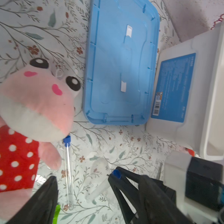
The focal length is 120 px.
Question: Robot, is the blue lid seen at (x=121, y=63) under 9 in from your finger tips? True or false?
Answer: False

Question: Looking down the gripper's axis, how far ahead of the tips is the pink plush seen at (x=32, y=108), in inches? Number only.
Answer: 3.1

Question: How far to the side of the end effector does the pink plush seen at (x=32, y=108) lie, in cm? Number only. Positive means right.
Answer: -8.0

